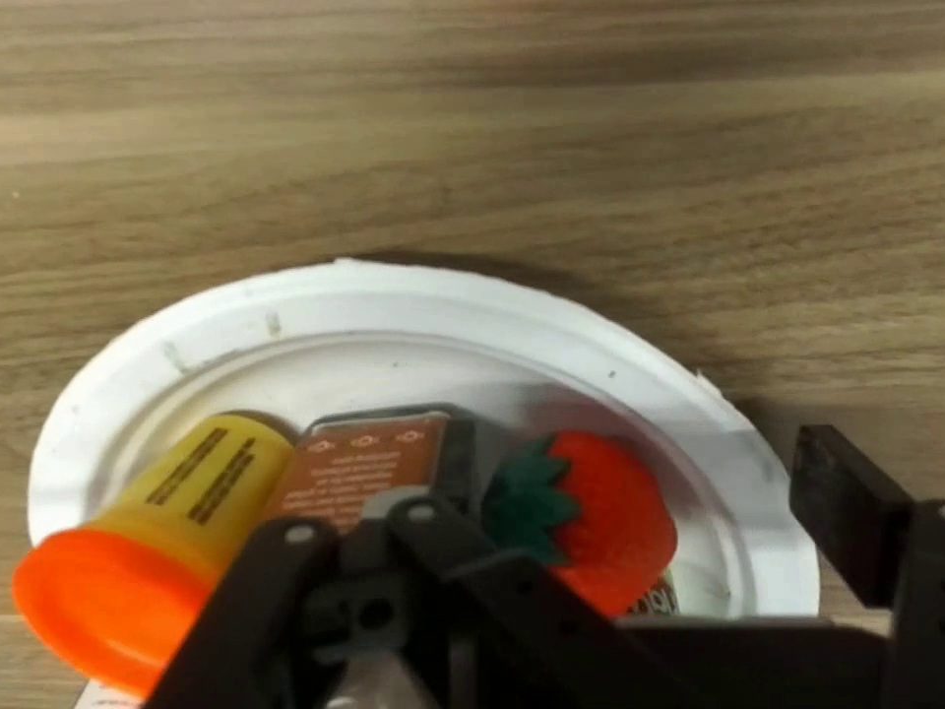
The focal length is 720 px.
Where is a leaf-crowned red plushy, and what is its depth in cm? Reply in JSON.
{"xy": [572, 500], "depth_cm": 16.0}
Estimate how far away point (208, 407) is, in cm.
17.8
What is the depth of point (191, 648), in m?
0.088
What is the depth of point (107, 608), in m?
0.141
